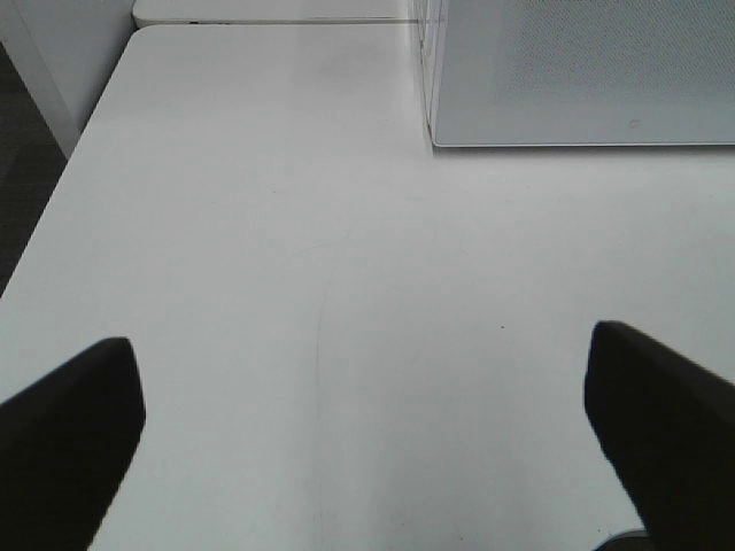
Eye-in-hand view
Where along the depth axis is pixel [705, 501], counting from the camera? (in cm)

Roughly 8.6 centimetres from the viewpoint.

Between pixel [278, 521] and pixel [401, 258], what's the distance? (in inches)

Looks like 8.4 inches.

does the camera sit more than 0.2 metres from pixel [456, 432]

Yes.

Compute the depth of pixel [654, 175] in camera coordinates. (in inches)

20.4 inches from the camera.

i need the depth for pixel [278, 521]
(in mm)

About 336 millimetres.

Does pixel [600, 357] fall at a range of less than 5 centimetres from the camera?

No.

